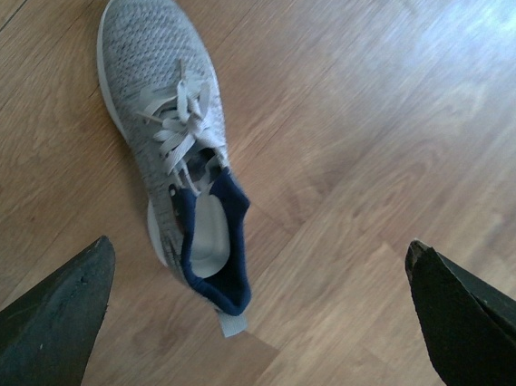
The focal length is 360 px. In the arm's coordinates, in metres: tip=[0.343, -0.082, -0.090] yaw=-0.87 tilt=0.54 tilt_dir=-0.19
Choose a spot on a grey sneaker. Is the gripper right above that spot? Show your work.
Grey sneaker: pixel (172, 124)
Going straight down, the gripper lands at: (113, 143)
Gap right in the picture ≈ 0.027 m
Gap up in the picture ≈ 0.024 m
Picture right, in the arm's axes = (cos(yaw), sin(yaw)) = (cos(-0.87), sin(-0.87)) = (0.645, -0.764)
Picture up, in the arm's axes = (-sin(yaw), cos(yaw)) = (0.764, 0.645)
Move = gap right × picture right + gap up × picture up = 0.027 × (0.645, -0.764) + 0.024 × (0.764, 0.645) = (0.036, -0.005) m
Target = tip + move = (0.343, -0.082) + (0.036, -0.005) = (0.379, -0.087) m
Distance to move = √(0.036² + (-0.005)²) = 0.036 m
Lined up (within 0.02 m)? 0.036 ≥ 0.02, so no
